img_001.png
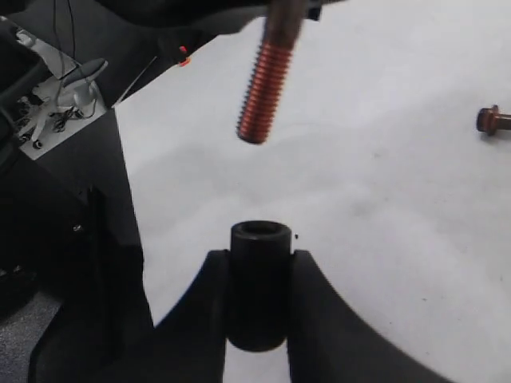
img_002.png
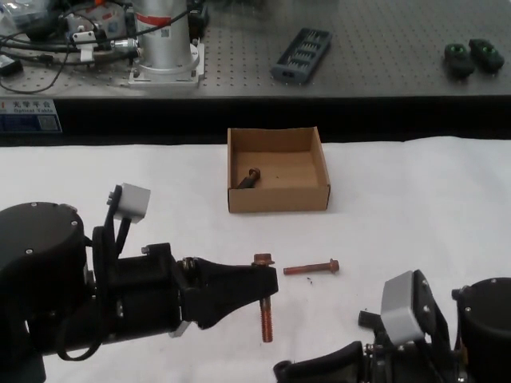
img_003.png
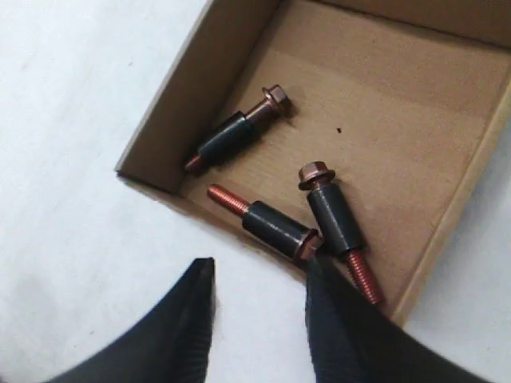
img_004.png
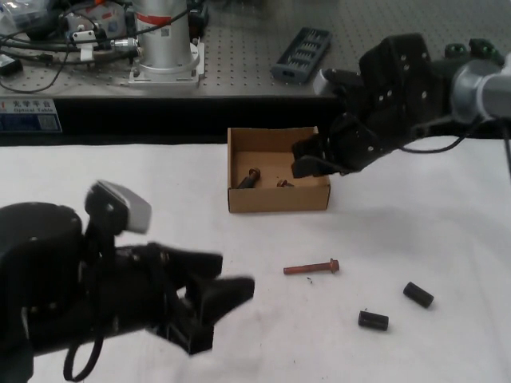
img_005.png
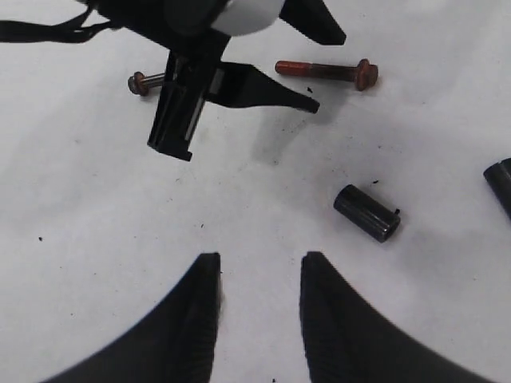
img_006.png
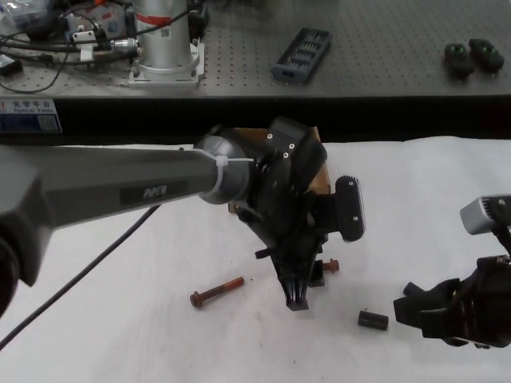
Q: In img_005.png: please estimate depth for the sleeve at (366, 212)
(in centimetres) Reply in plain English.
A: Roughly 22 centimetres.
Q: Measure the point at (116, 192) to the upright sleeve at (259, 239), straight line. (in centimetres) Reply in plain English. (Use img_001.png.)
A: Approximately 36 centimetres.
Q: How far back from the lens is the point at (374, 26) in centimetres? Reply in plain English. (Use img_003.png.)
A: 22 centimetres, roughly.
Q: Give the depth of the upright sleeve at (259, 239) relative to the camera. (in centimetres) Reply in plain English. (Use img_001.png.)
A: About 10 centimetres from the camera.
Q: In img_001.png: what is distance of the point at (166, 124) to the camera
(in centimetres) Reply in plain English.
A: Estimated at 49 centimetres.
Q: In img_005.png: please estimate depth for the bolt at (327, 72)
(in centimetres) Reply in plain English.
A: About 26 centimetres.
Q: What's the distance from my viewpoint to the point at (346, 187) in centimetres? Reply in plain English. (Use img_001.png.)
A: It's 28 centimetres away.
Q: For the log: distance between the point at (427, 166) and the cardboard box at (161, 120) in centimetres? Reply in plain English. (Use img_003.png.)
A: roughly 14 centimetres
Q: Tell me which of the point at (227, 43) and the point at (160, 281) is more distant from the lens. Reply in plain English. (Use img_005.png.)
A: The point at (160, 281) is further.
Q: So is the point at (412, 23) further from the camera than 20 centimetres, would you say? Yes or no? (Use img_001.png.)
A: yes
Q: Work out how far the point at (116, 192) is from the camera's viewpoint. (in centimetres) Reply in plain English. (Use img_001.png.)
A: About 43 centimetres from the camera.
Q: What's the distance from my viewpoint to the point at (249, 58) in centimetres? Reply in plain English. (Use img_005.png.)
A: Estimated at 30 centimetres.
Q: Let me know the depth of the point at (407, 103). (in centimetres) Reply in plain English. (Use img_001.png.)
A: Roughly 31 centimetres from the viewpoint.
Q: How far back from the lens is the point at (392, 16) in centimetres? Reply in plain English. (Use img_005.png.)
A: It's roughly 27 centimetres from the lens.
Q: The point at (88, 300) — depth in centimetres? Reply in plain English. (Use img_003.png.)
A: Roughly 24 centimetres.
